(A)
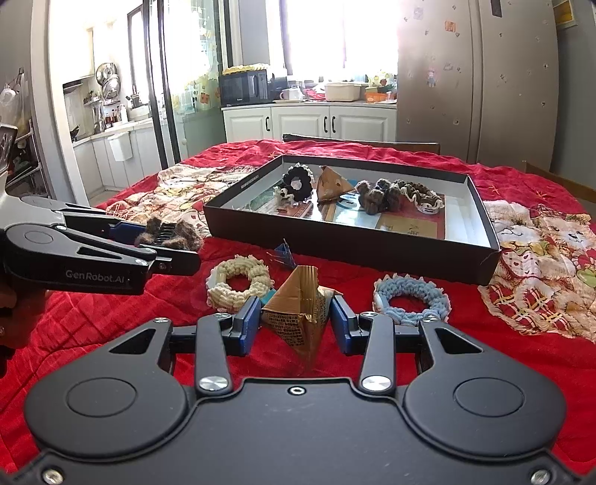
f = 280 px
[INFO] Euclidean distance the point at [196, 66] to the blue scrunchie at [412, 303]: 234.9 cm
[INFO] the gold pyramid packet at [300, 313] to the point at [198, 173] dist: 50.2 cm
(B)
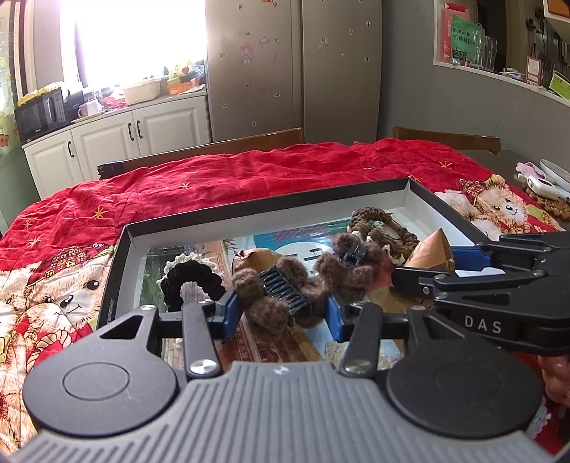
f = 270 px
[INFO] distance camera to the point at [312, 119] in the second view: 125.4 cm
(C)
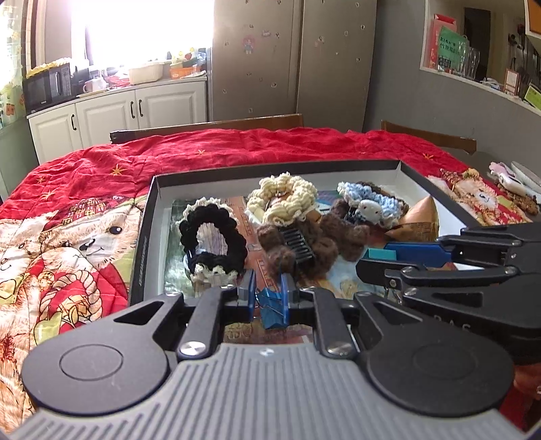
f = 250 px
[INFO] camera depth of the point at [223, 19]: 89.8 cm
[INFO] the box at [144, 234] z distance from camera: 17.7 cm
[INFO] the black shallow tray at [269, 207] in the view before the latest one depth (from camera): 25.5 cm
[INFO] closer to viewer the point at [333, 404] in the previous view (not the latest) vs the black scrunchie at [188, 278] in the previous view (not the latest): the point at [333, 404] in the previous view (not the latest)
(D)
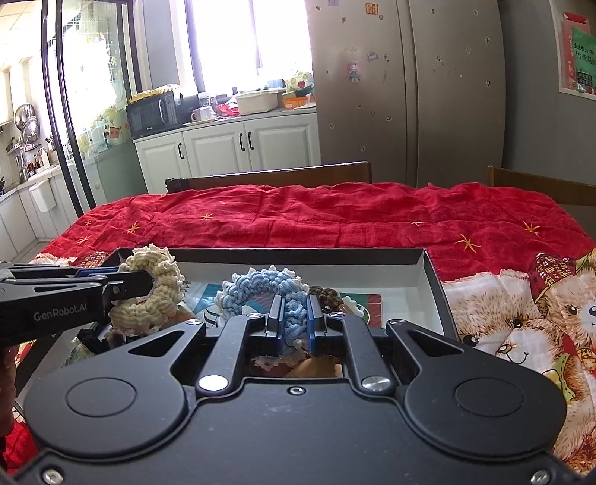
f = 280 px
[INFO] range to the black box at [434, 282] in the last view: 18.1 cm
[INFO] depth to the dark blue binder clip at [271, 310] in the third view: 13.6 cm
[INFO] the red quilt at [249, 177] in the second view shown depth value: 37.6 cm
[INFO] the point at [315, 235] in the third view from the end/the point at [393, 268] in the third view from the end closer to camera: the point at [393, 268] in the third view from the end
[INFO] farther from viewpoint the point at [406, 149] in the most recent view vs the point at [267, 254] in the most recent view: the point at [406, 149] in the most recent view
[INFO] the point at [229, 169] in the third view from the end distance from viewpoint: 39.0 cm
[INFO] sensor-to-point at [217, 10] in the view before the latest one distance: 86.3 cm
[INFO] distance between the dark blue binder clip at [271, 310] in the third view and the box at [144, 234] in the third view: 11.2 cm
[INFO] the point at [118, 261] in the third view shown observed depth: 19.1 cm
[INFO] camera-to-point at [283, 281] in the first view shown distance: 25.0 cm
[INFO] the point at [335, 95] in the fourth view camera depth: 106.3 cm
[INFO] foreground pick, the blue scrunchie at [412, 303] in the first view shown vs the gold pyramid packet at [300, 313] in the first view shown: the gold pyramid packet
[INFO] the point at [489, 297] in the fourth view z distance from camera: 18.9 cm
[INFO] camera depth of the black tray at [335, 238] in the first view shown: 25.8 cm
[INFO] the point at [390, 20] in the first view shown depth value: 155.1 cm
